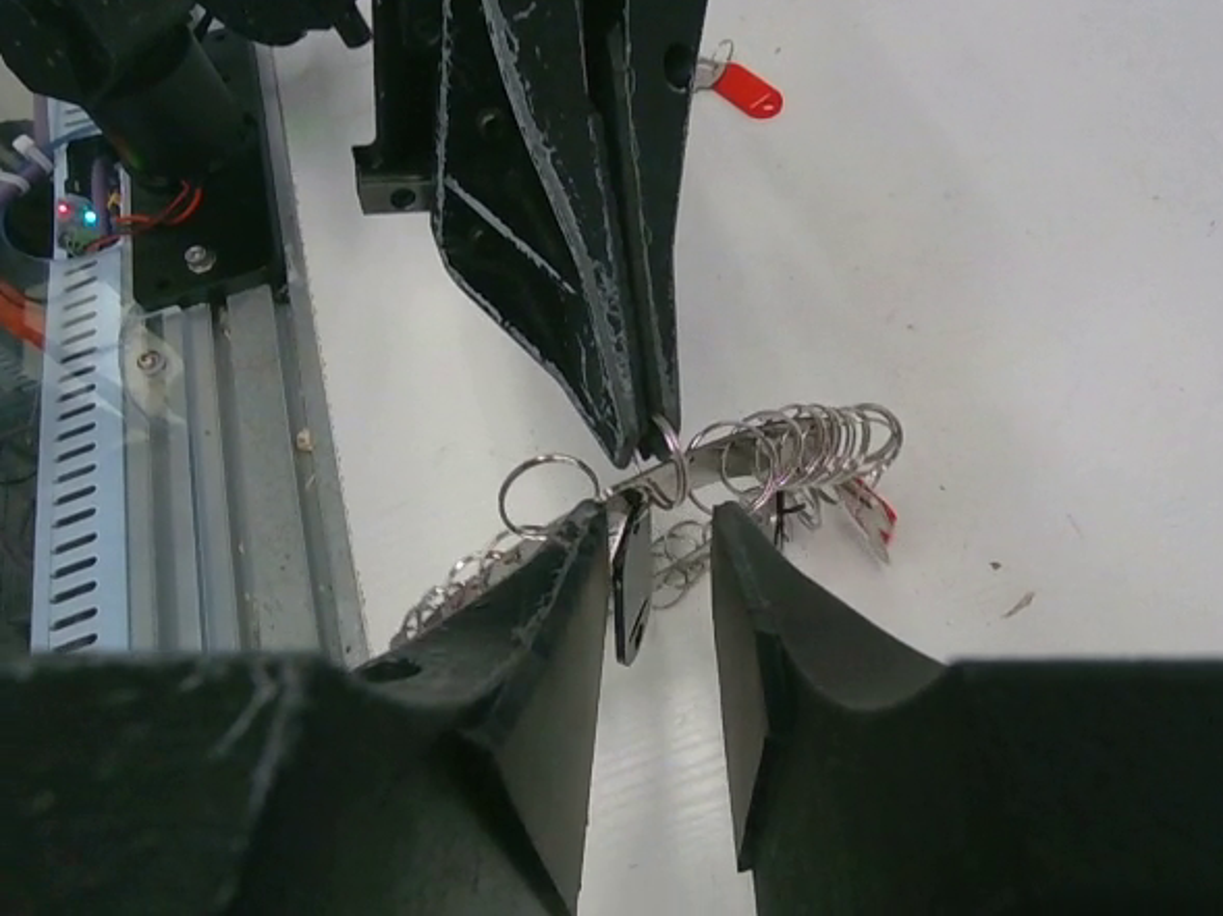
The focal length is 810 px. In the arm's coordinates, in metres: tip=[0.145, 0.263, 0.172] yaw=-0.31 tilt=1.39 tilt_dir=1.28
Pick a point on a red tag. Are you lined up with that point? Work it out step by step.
Red tag: pixel (740, 86)
Going straight down, the gripper lands at: (691, 692)
Offset right in the picture ≈ 0.029 m
Offset up in the picture ≈ 0.313 m
Picture right, in the arm's axes = (cos(yaw), sin(yaw)) = (cos(-0.31), sin(-0.31)) = (0.952, -0.305)
Picture up, in the arm's axes = (-sin(yaw), cos(yaw)) = (0.305, 0.952)
Move = offset right * picture right + offset up * picture up = 0.029 * (0.952, -0.305) + 0.313 * (0.305, 0.952) = (0.123, 0.289) m
Target = tip + move = (0.145, 0.263) + (0.123, 0.289) = (0.268, 0.552) m
Distance to move = sqrt(0.123^2 + 0.289^2) = 0.314 m
Lined up (within 0.02 m)? 0.314 >= 0.02, so no
